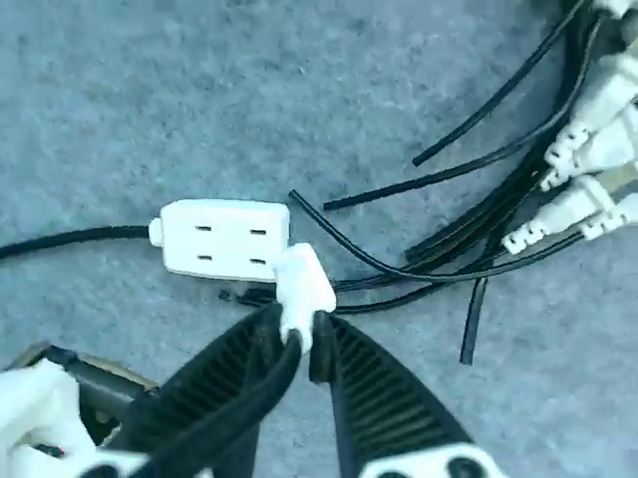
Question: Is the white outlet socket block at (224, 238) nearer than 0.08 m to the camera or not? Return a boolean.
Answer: False

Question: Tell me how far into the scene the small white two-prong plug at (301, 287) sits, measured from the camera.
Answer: 0.138 m

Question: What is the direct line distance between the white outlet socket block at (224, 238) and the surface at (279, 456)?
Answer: 0.116 m

